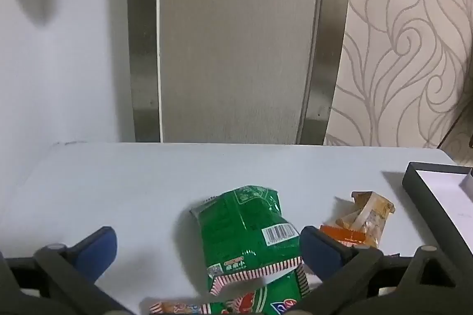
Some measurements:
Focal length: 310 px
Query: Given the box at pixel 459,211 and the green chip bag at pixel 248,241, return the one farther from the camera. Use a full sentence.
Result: For the box at pixel 459,211 versus the green chip bag at pixel 248,241, the deeper object is the box.
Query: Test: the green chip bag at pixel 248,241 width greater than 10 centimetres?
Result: No.
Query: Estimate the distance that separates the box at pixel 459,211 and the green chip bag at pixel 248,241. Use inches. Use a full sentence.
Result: The vector from the box at pixel 459,211 to the green chip bag at pixel 248,241 has a length of 15.0 inches.
